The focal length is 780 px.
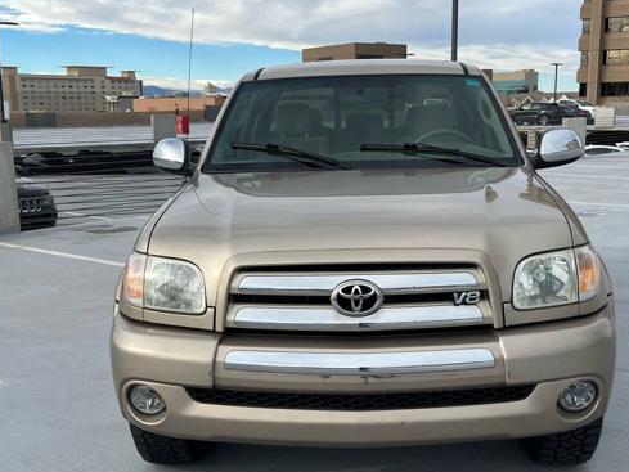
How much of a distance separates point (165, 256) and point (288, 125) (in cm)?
154

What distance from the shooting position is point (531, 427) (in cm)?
265

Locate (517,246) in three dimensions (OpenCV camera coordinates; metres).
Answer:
(0.71, 0.04, 2.73)

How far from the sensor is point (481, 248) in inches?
106

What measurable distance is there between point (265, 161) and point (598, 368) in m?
1.92

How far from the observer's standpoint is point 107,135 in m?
41.5

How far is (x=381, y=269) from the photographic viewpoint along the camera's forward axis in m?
2.64

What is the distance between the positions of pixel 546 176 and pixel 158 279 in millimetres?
14788

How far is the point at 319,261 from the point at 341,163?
124cm

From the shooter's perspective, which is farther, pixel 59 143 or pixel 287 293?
pixel 59 143

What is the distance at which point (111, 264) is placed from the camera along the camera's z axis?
7794mm

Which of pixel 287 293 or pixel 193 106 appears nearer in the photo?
pixel 287 293

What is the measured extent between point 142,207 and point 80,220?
2551mm

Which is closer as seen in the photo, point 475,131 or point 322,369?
point 322,369

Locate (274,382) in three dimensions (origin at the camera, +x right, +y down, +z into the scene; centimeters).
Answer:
(-13, 49, 260)

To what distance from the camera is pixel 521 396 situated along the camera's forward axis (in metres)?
2.64

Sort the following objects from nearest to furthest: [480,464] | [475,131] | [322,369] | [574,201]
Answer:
[322,369]
[480,464]
[475,131]
[574,201]

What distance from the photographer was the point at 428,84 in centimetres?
433

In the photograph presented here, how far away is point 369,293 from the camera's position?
261cm

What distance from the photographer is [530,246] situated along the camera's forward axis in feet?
9.01

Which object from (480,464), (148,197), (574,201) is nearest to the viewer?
(480,464)

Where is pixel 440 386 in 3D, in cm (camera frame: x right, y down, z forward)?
(42, 50, 256)

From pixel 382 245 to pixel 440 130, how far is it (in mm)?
1556
